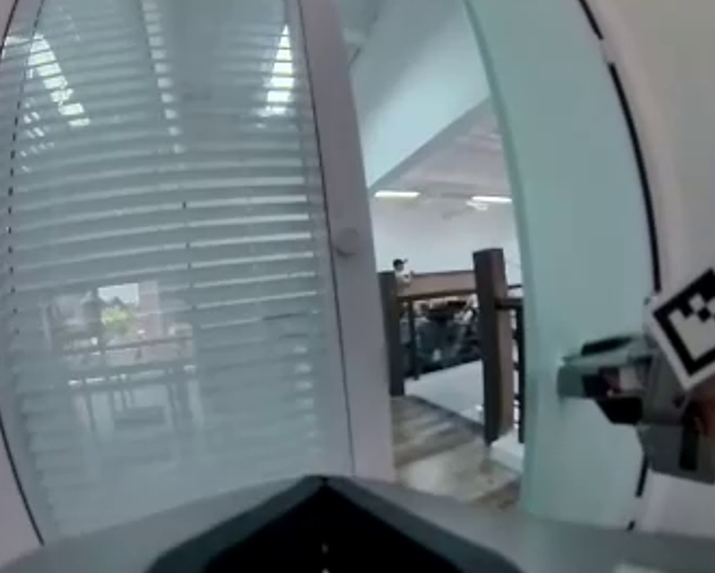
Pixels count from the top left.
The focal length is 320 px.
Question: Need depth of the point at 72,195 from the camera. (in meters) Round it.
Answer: 0.24 meters

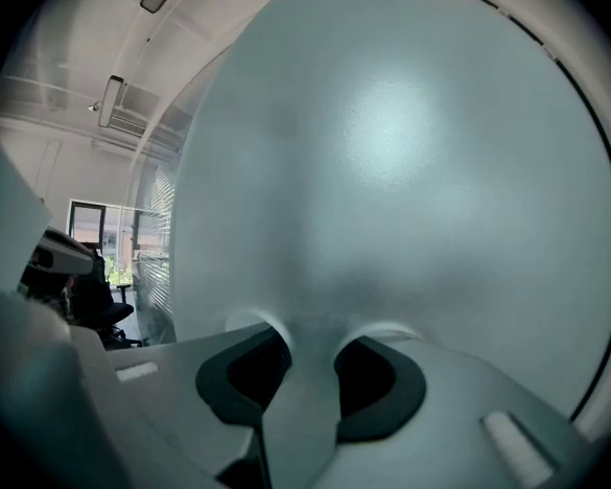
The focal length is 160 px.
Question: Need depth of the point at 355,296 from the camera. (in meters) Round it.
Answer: 0.21 meters

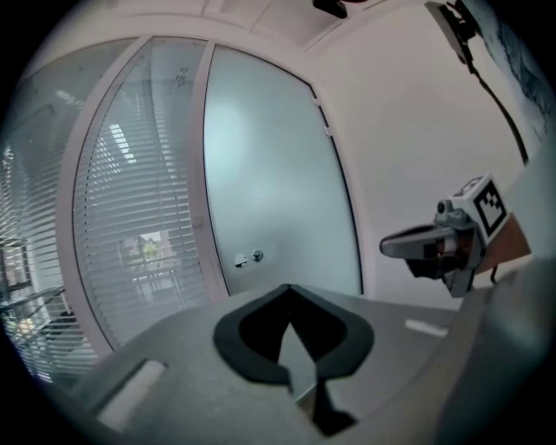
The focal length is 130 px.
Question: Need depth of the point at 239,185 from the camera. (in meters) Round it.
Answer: 0.41 meters

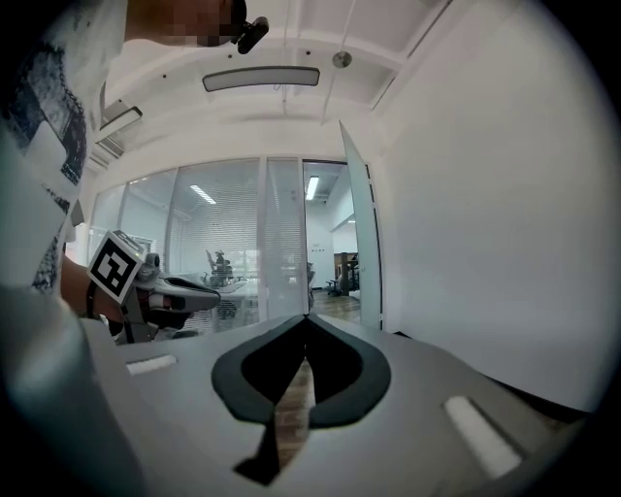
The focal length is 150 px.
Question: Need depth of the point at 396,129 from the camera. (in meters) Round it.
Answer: 1.36 meters

